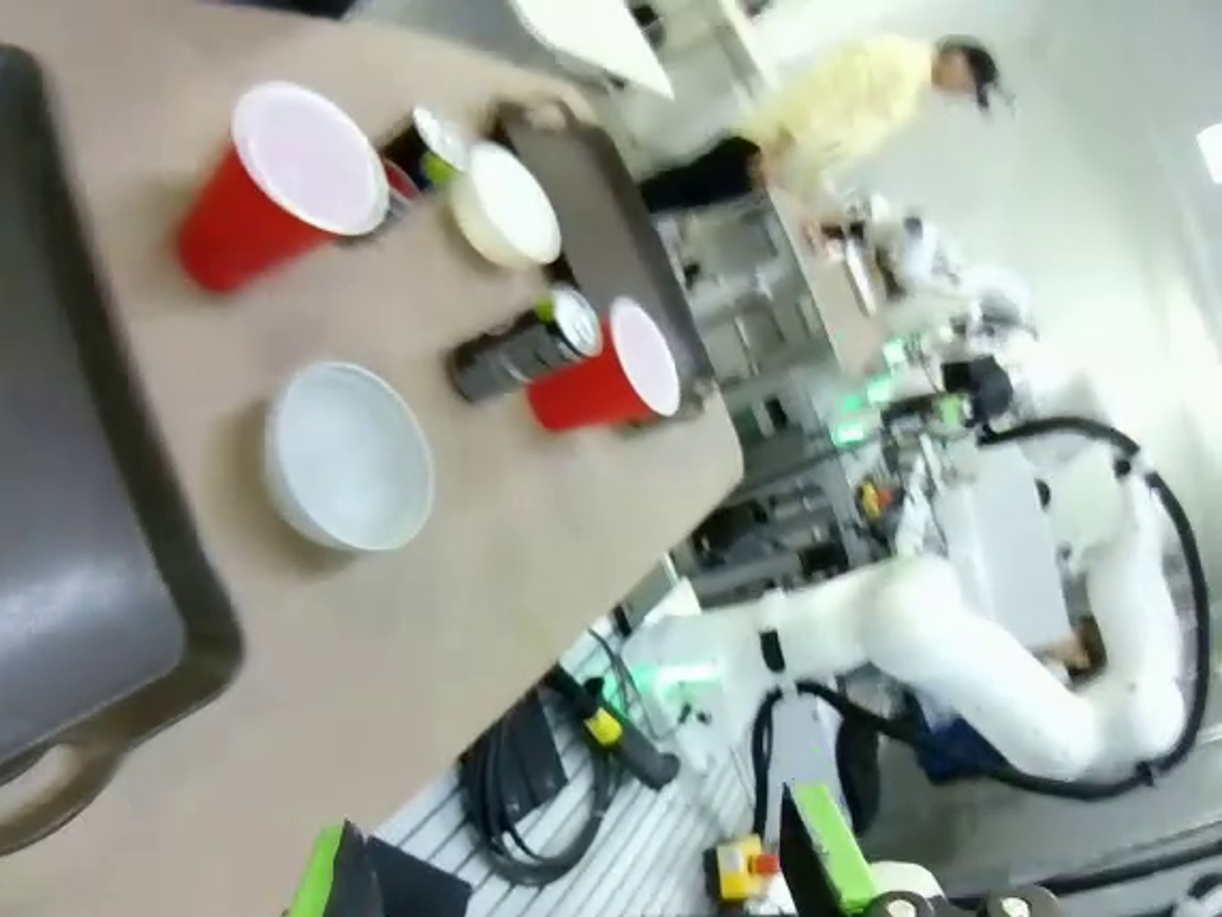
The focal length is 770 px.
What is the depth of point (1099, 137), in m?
3.254
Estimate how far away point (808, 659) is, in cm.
91.1
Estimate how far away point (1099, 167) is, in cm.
333.3
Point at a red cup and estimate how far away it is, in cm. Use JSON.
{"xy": [298, 182], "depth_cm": 37.0}
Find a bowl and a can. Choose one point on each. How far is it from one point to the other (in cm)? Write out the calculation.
Bowl: at (347, 447), depth ≈ 47.0 cm
Can: at (550, 336), depth ≈ 51.2 cm
Difference across the image ≈ 15.0 cm
Depth difference = 51.2 - 47.0 = 4.2 cm
Total distance = √(difference across the image² + depth difference²) = √(15.0² + 4.2²) = 15.6 cm
